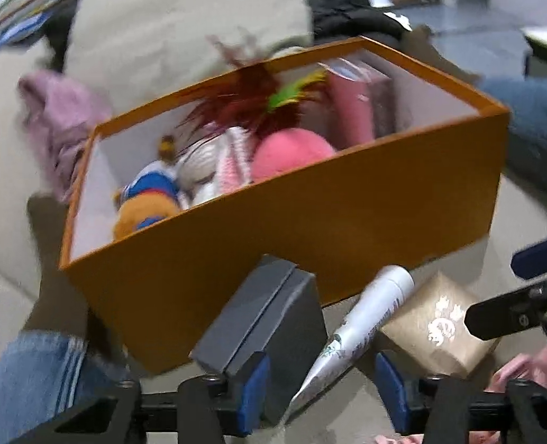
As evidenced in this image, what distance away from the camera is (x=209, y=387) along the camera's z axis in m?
0.10

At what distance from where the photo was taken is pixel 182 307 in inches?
9.38

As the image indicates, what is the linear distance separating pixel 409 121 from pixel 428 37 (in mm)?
340

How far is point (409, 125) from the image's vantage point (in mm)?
359

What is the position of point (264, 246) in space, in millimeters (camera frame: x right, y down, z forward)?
(-5, 14, 229)

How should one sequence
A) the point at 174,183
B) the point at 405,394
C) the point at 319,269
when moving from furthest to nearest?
1. the point at 174,183
2. the point at 319,269
3. the point at 405,394

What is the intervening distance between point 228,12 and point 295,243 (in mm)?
498

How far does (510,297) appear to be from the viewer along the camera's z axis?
140 millimetres

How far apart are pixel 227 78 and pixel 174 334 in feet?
0.82

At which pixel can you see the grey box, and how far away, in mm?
(265, 331), 191 mm

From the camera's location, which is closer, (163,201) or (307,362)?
(307,362)

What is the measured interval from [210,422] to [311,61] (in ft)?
1.23

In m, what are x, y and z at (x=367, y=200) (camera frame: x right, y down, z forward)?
(0.056, -0.013, 0.232)

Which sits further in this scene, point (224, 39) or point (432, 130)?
point (224, 39)

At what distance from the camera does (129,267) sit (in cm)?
20.8

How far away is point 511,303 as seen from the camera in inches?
5.46

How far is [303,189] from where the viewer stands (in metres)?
0.21

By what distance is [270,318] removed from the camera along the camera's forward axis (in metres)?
0.20
